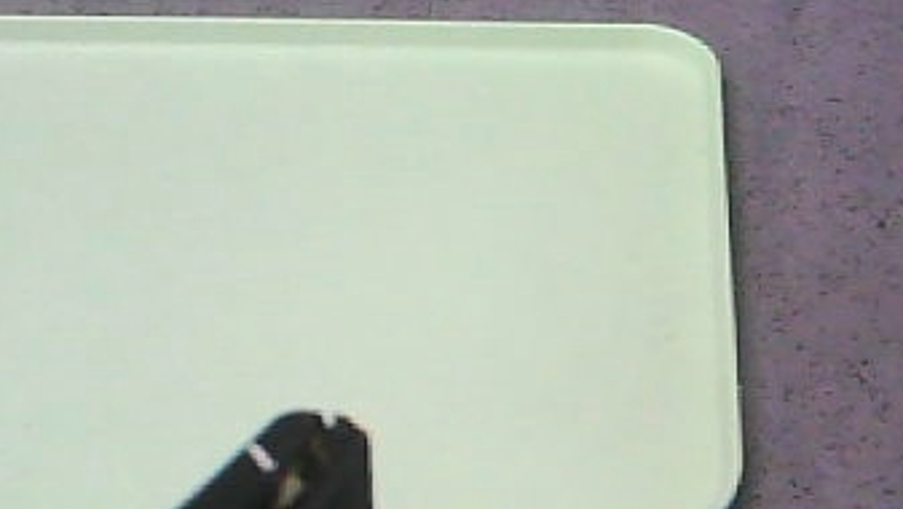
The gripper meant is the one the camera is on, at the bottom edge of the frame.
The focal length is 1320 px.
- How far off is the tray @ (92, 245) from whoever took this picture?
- 457 millimeters
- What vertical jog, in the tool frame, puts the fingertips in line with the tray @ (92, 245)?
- down 125 millimeters
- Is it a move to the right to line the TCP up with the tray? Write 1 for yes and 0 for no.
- 0
